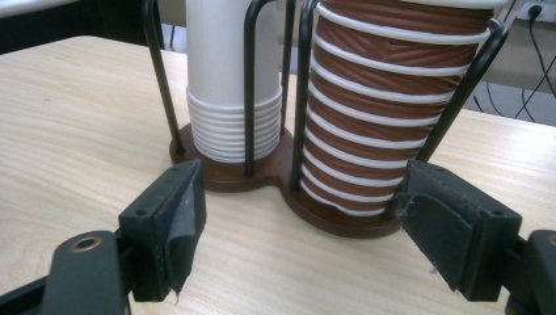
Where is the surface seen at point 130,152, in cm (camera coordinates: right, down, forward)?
(-13.0, -0.4, 25.2)

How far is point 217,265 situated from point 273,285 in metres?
0.04

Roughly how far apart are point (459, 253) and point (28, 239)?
231 millimetres

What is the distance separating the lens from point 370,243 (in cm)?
18.6

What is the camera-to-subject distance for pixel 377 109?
0.464ft

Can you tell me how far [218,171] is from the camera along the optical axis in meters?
0.22

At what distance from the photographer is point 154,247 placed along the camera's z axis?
65 millimetres

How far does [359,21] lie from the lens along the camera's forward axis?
12.6 cm

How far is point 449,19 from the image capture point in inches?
4.56

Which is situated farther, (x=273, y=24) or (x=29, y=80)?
(x=29, y=80)

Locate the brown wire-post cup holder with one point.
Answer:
[249, 172]

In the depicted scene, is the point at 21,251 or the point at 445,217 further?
the point at 21,251

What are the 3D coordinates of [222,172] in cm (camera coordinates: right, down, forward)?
(-4.2, 1.1, 21.8)

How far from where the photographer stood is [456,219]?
0.237 feet

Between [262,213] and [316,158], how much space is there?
0.191 ft

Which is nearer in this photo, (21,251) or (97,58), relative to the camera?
(21,251)

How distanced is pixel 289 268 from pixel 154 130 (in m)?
0.20

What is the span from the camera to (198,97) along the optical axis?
0.663 feet
